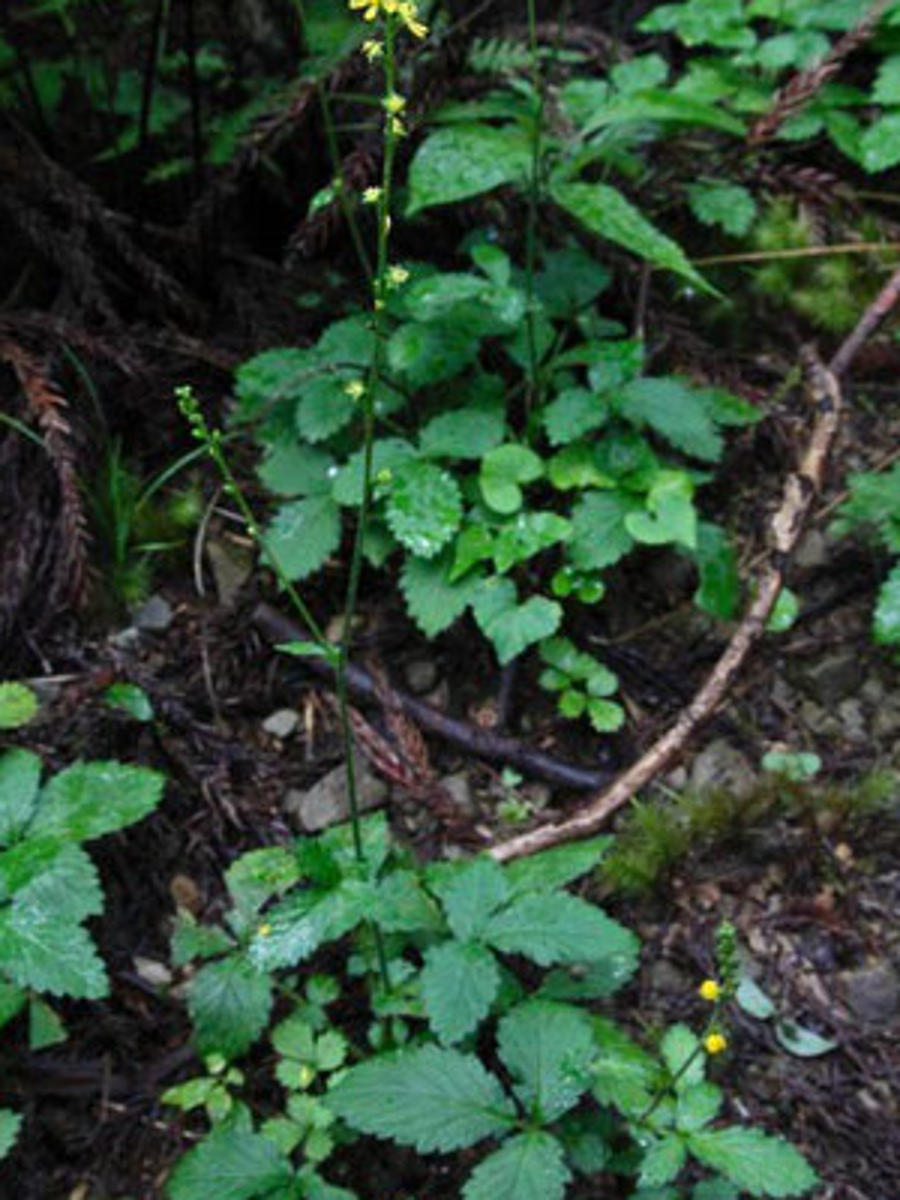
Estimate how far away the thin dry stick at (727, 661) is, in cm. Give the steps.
Edge pixels: (841, 372), (507, 863)
Real span: about 25.3 cm
Span in pixels = sqrt((841 - 507)^2 + (863 - 372)^2) = 594 px
Focal length: about 2010 px
Depth = focal length * real span / span in pixels = 2010 * 25.3 / 594 = 85.6 cm
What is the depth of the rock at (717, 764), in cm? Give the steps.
Edge pixels: (688, 772), (756, 772)
Real span: about 2.9 cm
Span in pixels = 756 - 688 = 68 px
Depth = focal length * real span / span in pixels = 2010 * 2.9 / 68 = 85.7 cm
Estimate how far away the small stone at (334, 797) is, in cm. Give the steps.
Edge pixels: (294, 818), (380, 780)
Real span: about 4.0 cm
Span in pixels = sqrt((380 - 294)^2 + (818 - 780)^2) = 94 px
Depth = focal length * real span / span in pixels = 2010 * 4.0 / 94 = 85.5 cm
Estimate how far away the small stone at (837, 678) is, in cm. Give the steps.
Edge pixels: (810, 698), (865, 657)
Real span: about 3.0 cm
Span in pixels = sqrt((865 - 810)^2 + (698 - 657)^2) = 69 px
Depth = focal length * real span / span in pixels = 2010 * 3.0 / 69 = 87.4 cm
